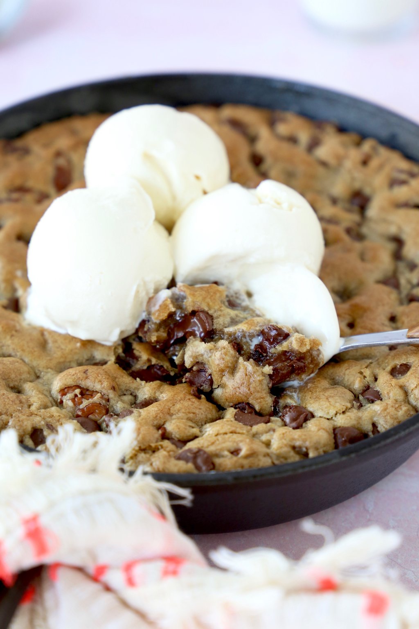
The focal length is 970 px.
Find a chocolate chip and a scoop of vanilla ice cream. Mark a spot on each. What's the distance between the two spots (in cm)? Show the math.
Chocolate chip: pixel (191, 326), depth ≈ 32.5 cm
Scoop of vanilla ice cream: pixel (260, 254), depth ≈ 33.4 cm
Offset across the image ≈ 3.4 cm
Depth offset = 33.4 − 32.5 = 0.9 cm
Total distance = √(offset across the image² + depth offset²) = √(3.4² + 0.9²) = 3.5 cm
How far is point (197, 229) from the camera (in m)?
0.340
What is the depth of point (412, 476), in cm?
33.3
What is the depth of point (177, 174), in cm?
35.4
